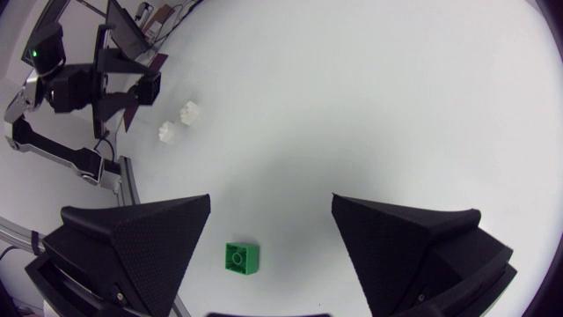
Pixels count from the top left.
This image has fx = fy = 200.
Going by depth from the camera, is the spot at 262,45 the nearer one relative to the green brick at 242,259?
nope
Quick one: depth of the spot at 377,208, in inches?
It's roughly 2.8 in from the lens.
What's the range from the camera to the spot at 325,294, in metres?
Depth: 0.147 m.
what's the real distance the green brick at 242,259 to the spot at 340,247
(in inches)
They're about 3.9 in apart.
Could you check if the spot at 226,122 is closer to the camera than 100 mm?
nope
